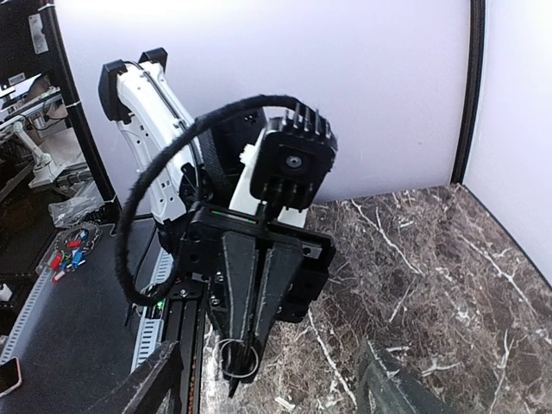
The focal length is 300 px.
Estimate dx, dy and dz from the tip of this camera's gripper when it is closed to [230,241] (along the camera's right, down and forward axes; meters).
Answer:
(-0.021, -0.033, 0.073)

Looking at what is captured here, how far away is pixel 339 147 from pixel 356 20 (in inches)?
12.54

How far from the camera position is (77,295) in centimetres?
56.2

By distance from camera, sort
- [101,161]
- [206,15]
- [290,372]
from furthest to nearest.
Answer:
[101,161] → [206,15] → [290,372]

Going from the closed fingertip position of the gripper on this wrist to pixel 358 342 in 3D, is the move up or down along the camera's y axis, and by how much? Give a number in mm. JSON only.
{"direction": "down", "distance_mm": 166}

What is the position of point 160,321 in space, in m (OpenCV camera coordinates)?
(-0.199, 0.212, 0.500)

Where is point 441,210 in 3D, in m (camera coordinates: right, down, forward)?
(0.438, 0.006, 0.659)

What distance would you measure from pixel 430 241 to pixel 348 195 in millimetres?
284

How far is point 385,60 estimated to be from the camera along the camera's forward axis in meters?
0.601

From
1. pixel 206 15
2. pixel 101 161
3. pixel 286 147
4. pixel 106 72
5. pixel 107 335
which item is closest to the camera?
pixel 286 147

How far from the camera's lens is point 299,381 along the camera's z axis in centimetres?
39.0

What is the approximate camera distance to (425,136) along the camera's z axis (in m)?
0.722

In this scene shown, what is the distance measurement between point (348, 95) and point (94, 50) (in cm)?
60.2

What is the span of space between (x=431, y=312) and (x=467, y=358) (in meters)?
0.110

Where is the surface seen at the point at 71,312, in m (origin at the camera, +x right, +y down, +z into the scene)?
(-0.431, 0.230, 0.522)

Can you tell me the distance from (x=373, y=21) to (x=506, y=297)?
25.37 inches

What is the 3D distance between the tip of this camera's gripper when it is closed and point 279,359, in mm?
381

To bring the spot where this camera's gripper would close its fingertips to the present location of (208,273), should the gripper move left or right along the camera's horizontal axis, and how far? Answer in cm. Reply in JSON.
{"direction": "left", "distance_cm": 4.1}

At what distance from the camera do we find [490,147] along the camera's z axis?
62.1cm

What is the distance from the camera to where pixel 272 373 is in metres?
0.406

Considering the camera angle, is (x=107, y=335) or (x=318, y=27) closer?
(x=107, y=335)

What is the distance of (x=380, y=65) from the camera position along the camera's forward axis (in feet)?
2.000

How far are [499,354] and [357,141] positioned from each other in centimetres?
58.1

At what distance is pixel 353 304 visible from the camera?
1.616ft

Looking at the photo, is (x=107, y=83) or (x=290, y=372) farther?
(x=290, y=372)

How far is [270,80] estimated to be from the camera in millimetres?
618

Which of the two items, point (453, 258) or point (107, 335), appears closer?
point (107, 335)
